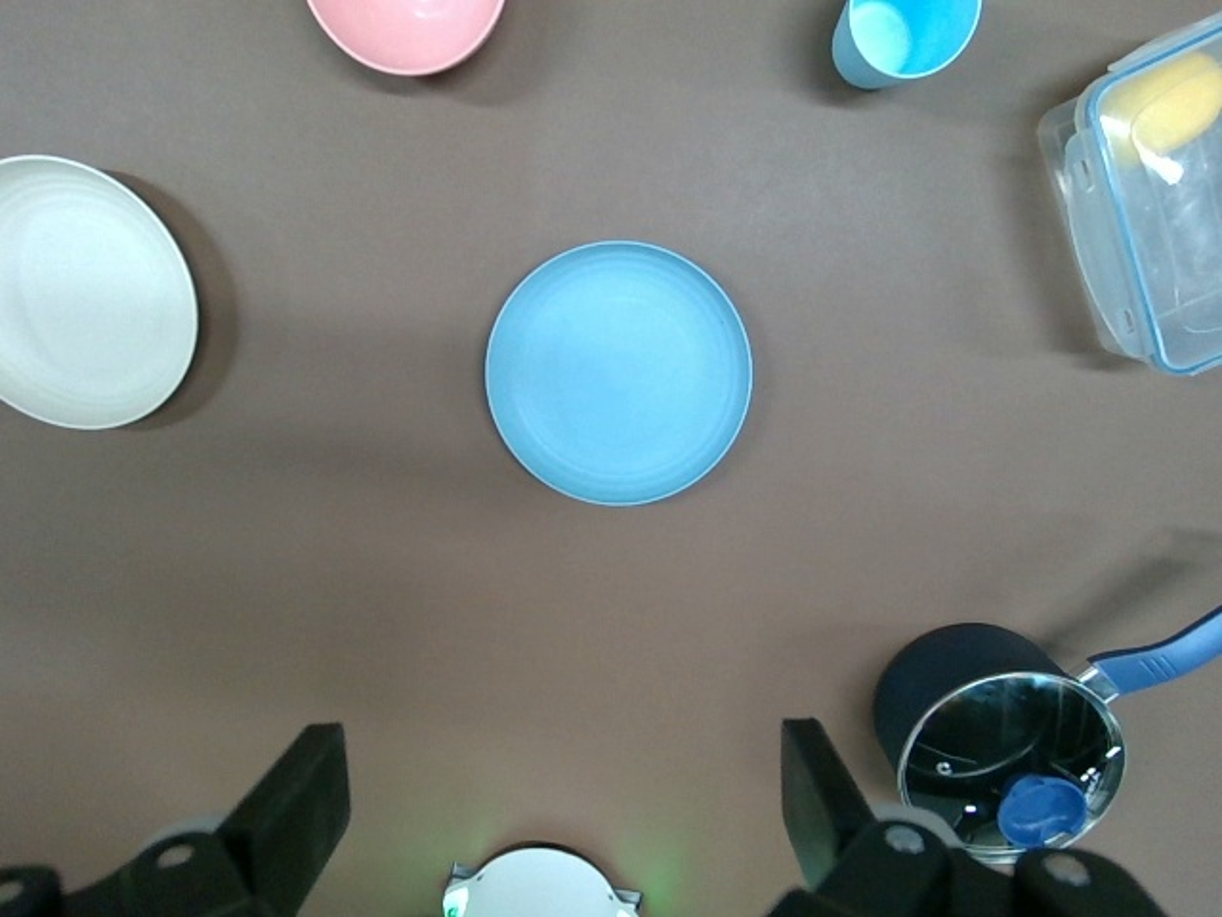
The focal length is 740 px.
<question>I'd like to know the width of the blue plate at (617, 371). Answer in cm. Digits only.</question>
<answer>20.2</answer>
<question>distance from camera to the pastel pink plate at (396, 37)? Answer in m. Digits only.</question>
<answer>0.505</answer>
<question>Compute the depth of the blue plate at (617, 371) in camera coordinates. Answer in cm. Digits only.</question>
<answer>57.2</answer>
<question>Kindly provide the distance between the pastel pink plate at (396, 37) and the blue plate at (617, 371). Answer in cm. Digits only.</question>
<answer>27.9</answer>
